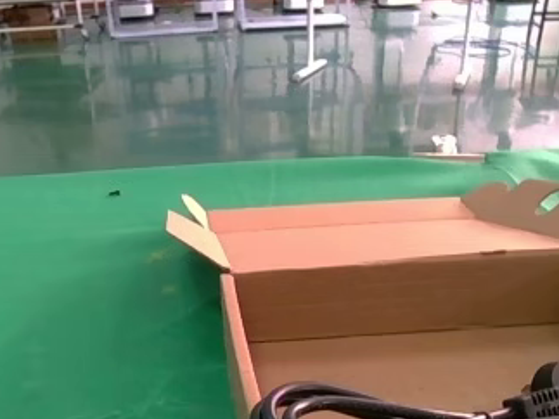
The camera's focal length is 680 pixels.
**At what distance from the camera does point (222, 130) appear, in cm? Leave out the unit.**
309.1

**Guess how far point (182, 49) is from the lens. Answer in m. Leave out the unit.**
4.576

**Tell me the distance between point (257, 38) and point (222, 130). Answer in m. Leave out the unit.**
1.875

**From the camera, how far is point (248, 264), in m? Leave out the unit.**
0.492

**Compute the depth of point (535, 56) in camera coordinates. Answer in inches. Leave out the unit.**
166.3

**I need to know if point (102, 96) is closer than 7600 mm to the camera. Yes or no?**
Yes

